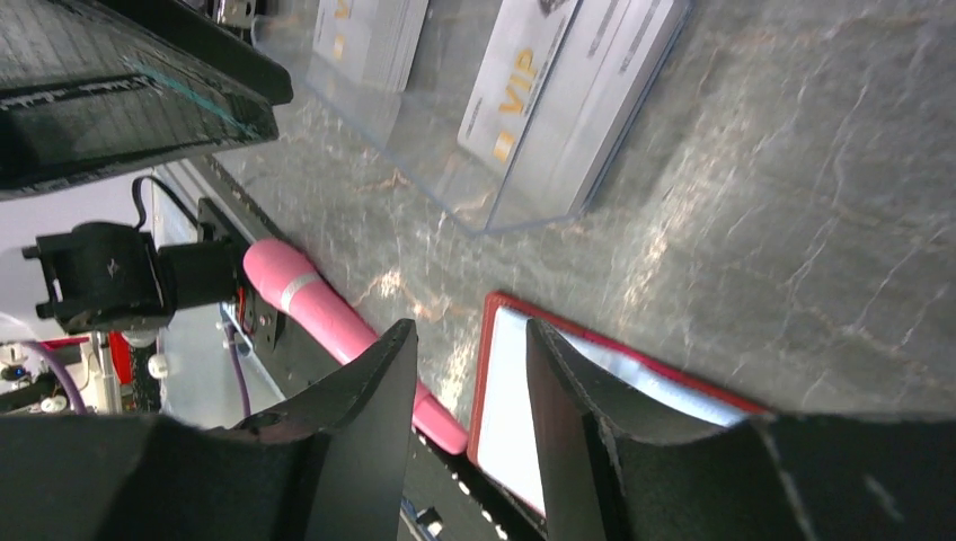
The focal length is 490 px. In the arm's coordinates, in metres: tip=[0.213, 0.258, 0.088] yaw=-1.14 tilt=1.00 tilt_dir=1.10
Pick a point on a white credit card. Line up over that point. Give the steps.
White credit card: at (519, 56)
Where the gripper would land: (604, 289)
Error right in the image ≈ -0.032 m
Error up in the image ≈ 0.096 m
Image right, in the arm's axes = (cos(yaw), sin(yaw)) = (cos(-1.14), sin(-1.14)) = (0.418, -0.909)
Image up, in the arm's axes = (-sin(yaw), cos(yaw)) = (0.909, 0.418)
Move = error right × image right + error up × image up = -0.032 × (0.418, -0.909) + 0.096 × (0.909, 0.418) = (0.074, 0.069) m
Target = tip + move = (0.213, 0.258) + (0.074, 0.069) = (0.287, 0.327) m
Length of the move = √(0.074² + 0.069²) = 0.101 m
Lined up before moving (within 0.02 m)? 0.101 ≥ 0.02, so no
